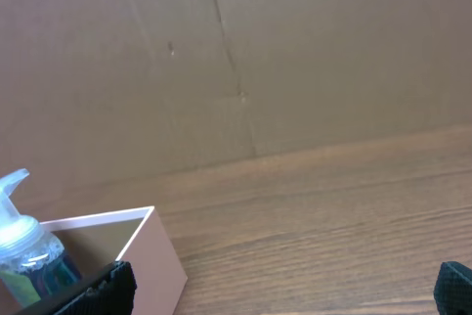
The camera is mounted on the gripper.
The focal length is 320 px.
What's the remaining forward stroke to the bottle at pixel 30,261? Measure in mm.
151 mm forward.
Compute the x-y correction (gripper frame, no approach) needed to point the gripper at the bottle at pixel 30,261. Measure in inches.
It's 9.0 in to the left and 5.1 in down in the gripper's frame.
